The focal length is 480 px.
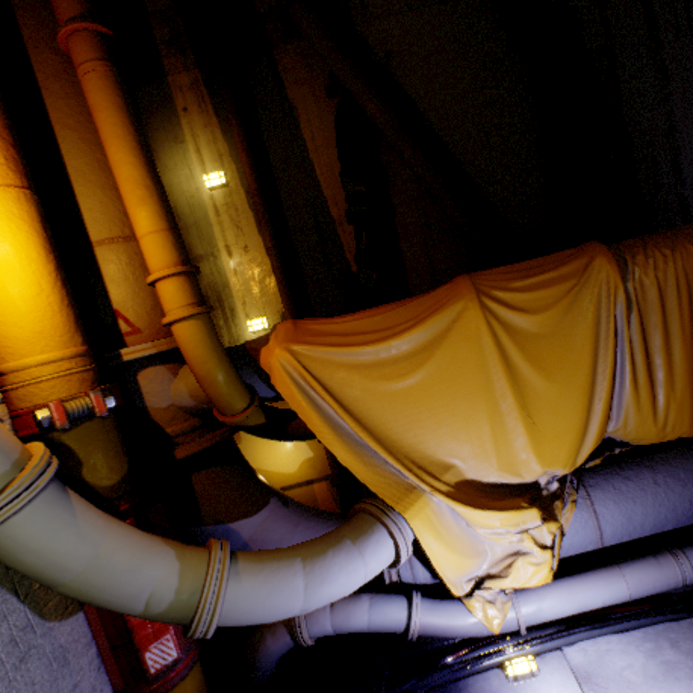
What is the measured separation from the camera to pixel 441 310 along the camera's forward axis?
3338mm

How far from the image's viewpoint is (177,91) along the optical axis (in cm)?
460

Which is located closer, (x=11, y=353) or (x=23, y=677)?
(x=23, y=677)

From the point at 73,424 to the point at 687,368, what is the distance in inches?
158

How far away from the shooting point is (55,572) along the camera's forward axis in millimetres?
2187

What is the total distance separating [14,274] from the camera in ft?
9.03

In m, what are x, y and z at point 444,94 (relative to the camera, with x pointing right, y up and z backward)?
(0.91, 2.29, -4.42)

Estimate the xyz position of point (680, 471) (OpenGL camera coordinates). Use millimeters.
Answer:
(2542, -953, -3427)

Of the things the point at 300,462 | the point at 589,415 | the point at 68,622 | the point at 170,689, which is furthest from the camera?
the point at 300,462

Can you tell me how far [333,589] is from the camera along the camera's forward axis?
2.68 m

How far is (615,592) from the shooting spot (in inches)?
120

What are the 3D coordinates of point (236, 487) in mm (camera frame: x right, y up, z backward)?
(-816, -1084, -3751)

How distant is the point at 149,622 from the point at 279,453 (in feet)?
6.94

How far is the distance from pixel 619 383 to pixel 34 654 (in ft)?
12.6

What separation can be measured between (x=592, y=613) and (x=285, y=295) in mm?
3448

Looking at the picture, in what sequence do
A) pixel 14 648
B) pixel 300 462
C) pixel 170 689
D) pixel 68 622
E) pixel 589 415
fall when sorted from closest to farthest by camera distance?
pixel 14 648 < pixel 68 622 < pixel 170 689 < pixel 589 415 < pixel 300 462

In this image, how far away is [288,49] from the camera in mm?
4491

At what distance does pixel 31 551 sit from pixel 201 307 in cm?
153

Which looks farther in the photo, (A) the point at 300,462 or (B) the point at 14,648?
(A) the point at 300,462

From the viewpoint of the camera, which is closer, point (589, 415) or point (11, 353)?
point (11, 353)

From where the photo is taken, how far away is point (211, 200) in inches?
184

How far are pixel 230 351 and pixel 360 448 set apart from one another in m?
1.23

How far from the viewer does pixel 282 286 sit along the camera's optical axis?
4.47 m
